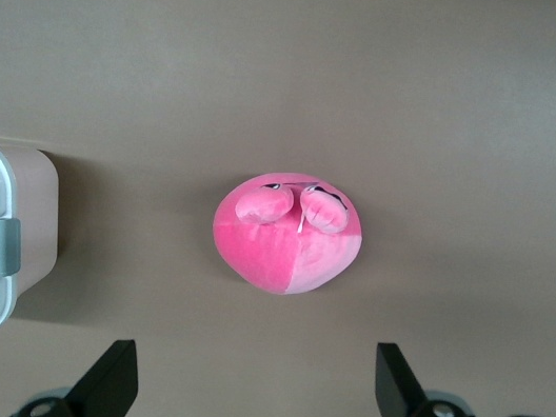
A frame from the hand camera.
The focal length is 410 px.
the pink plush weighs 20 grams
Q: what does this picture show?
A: a pink plush toy lies on a plain greyish surface, with part of a pale container with a blue-green clip at the left and two black gripper fingers at the bottom.
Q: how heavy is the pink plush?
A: 20 grams
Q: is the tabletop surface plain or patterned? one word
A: plain
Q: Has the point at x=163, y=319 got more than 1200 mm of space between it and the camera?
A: No
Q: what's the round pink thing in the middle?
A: a plush toy
